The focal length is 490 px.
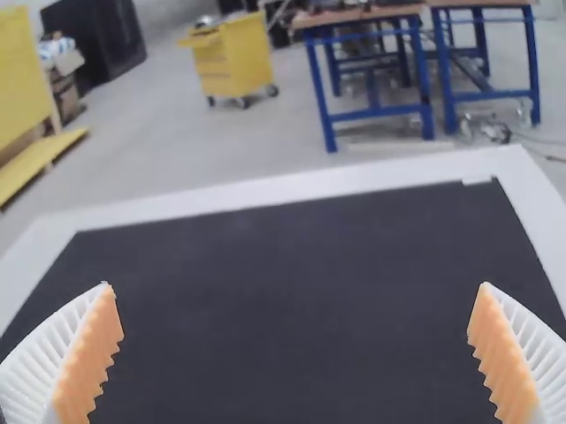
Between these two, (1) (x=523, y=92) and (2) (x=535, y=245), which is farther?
(1) (x=523, y=92)

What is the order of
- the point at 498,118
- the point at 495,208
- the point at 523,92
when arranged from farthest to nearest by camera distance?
the point at 498,118 > the point at 523,92 > the point at 495,208

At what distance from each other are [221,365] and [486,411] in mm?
363

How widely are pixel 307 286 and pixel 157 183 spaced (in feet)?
8.684

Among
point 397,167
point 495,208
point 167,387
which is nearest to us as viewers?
point 167,387

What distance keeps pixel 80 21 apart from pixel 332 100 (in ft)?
12.723

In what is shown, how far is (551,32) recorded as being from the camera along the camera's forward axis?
5.305 meters

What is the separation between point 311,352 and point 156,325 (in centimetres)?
27.2

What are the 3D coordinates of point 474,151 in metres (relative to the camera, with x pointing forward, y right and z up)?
(1.083, 0.442, 0.171)

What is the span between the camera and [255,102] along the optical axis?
439.7cm

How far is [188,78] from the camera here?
5.626 metres

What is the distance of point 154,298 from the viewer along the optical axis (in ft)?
2.693

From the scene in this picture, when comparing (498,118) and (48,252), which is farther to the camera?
(498,118)

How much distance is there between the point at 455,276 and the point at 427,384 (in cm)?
22.1

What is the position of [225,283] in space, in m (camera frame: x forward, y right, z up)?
(0.821, -0.110, -0.103)

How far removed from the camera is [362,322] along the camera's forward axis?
668 mm

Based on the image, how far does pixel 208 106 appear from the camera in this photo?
15.012 feet

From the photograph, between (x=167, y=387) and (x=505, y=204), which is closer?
(x=167, y=387)

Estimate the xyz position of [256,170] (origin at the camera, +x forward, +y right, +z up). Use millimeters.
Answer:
(3069, -206, 332)

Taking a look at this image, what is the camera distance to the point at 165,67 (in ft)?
20.772

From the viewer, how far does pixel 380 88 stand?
4098 millimetres

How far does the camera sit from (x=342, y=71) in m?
4.072

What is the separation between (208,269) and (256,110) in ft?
11.354
